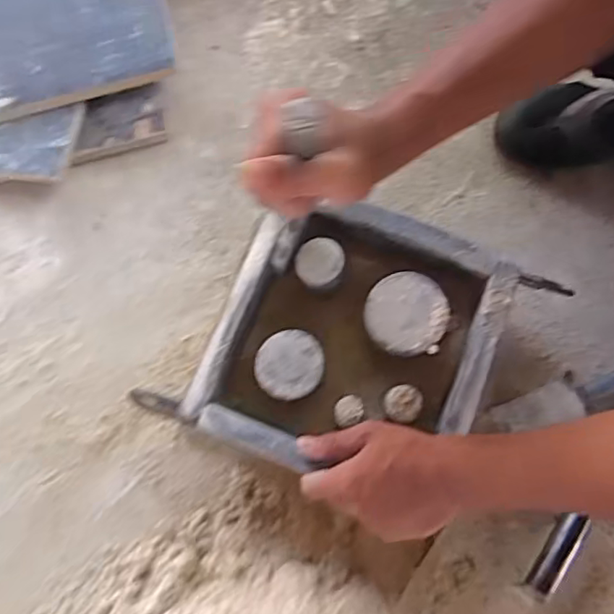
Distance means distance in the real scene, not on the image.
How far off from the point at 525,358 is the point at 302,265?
278mm

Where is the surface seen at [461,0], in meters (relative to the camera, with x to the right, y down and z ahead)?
(0.197, -0.391, 0.696)

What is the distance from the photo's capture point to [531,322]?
635mm

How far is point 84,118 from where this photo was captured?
2.200 ft

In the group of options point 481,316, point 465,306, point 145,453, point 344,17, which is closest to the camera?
point 481,316

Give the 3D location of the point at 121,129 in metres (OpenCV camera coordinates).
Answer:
(-0.215, -0.208, 0.677)

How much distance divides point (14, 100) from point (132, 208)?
6.75 inches

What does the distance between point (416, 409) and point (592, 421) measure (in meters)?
0.165

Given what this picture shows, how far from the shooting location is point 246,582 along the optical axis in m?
0.565

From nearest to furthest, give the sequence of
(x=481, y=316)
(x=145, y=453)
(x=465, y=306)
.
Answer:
(x=481, y=316)
(x=465, y=306)
(x=145, y=453)

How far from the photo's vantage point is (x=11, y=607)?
0.609 meters

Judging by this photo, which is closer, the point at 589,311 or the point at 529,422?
the point at 529,422

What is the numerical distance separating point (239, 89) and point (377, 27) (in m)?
0.192

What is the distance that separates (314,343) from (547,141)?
0.370 metres

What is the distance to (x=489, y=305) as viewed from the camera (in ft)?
1.698

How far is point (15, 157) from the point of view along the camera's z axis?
25.98 inches

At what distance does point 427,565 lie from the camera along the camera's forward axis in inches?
22.07

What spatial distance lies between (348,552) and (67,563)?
0.278 m

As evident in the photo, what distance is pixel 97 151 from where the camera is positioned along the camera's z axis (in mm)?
675

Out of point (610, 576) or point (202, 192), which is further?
point (202, 192)

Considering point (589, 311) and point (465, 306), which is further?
point (589, 311)

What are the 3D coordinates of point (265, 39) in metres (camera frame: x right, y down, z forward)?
(-0.052, -0.338, 0.707)

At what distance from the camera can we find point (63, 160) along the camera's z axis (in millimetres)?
666
